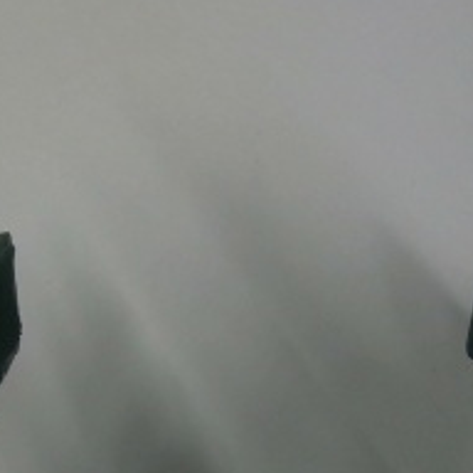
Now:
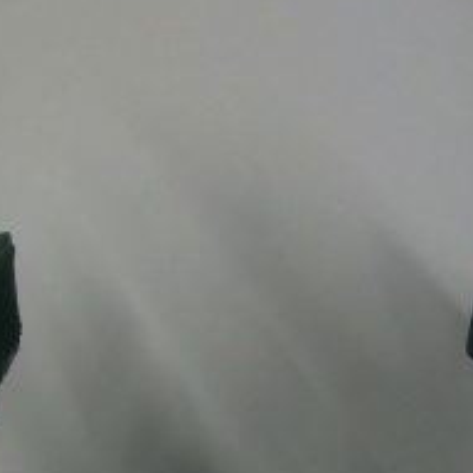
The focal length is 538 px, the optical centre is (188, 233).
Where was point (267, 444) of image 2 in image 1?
[264, 443]
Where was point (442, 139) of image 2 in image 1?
[443, 135]
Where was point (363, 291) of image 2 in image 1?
[362, 289]
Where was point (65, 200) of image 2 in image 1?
[61, 196]
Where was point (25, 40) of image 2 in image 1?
[22, 34]
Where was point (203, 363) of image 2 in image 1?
[199, 361]
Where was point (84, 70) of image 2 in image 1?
[82, 64]
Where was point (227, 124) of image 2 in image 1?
[226, 119]
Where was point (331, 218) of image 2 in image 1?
[330, 214]
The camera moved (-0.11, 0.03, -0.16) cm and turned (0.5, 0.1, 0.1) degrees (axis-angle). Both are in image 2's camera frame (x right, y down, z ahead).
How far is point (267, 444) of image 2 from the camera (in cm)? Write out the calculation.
In image 1: (264, 443)
Lens distortion: small
With the camera's turn undone = (264, 443) rotated by (-0.5, -0.1, -0.1) degrees = (264, 448)
Disparity in y = 448 - 444 = 4 px, too small to triangulate
Estimated depth ≈ 12.8 cm
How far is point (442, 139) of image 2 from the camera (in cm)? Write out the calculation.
In image 1: (443, 135)
Lens distortion: small
With the camera's turn undone = (443, 135) rotated by (-0.5, -0.1, -0.1) degrees = (441, 139)
Disparity in x = 441 - 442 = -1 px, too small to triangulate
Estimated depth ≈ 17.2 cm
